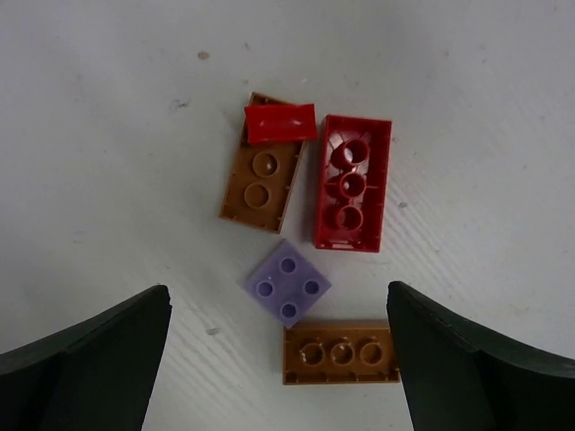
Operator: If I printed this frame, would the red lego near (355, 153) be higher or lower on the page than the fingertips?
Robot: Higher
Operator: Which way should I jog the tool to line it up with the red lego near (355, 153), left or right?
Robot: Right
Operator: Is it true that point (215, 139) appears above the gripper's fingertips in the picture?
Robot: Yes
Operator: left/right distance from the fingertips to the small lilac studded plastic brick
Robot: Right 0.3 cm
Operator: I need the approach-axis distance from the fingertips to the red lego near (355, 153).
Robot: 7.5 cm
